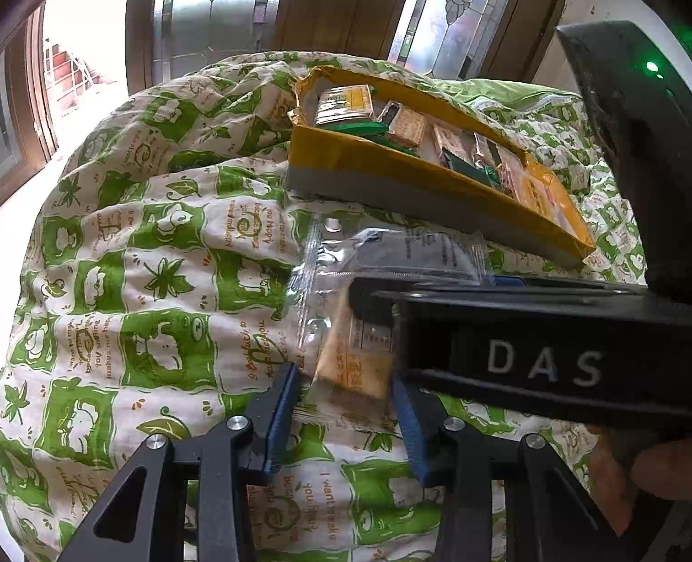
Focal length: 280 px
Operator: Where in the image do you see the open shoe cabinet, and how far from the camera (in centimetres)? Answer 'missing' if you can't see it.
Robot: missing
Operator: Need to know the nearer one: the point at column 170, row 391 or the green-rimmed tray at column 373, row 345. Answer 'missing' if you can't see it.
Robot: missing
Operator: How far back from the lens is the point at column 307, row 363, in centimetres?
Robot: 11.3
Operator: Find which of the yellow tray at column 394, row 173 and the point at column 431, row 256 lies farther from the camera. Answer 'missing' if you can't see it.
Robot: yellow tray at column 394, row 173
Operator: depth from camera for the green-and-white quilt at column 156, row 273
Report lengths in centimetres. Answer 'missing' if you can't see it.
Robot: 11.4
